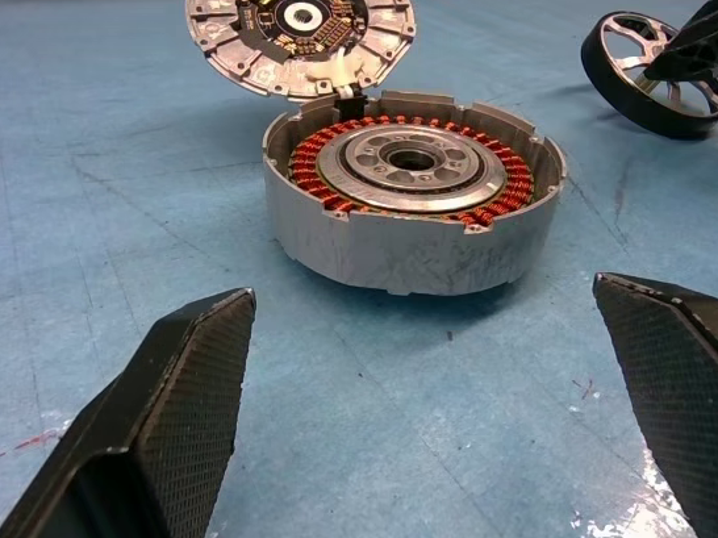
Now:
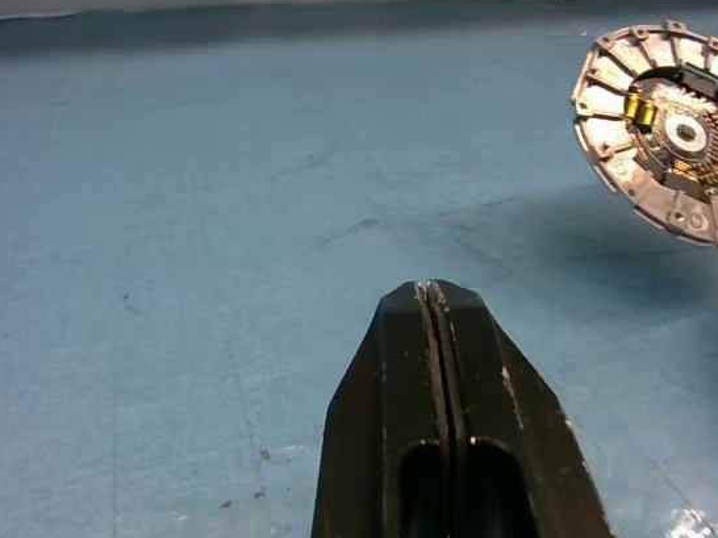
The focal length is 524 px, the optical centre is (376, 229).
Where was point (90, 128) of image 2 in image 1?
out of view
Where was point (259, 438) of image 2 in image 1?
out of view
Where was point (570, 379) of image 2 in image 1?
[104, 272]
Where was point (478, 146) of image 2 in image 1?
[161, 86]
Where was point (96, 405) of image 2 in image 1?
out of view
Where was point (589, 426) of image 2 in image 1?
[95, 312]
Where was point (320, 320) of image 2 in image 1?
out of view
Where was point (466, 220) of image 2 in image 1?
[95, 147]
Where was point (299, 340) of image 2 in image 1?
out of view
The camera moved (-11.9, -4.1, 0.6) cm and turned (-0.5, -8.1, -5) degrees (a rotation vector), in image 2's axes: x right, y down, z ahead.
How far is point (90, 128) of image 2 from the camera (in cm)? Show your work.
In image 1: out of view, so can't triangulate
Depth by eye ≈ 25.0 cm
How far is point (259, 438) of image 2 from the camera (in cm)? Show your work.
In image 1: out of view, so can't triangulate
Depth by eye ≈ 13.0 cm
